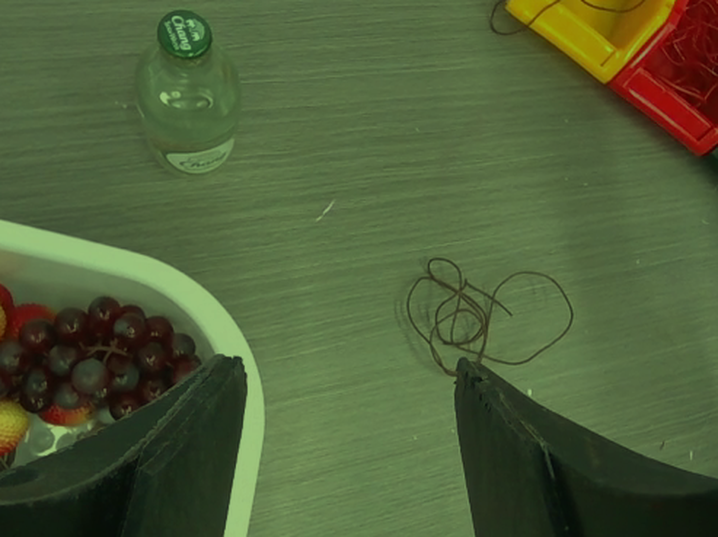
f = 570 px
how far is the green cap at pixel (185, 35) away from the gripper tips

8.9 inches

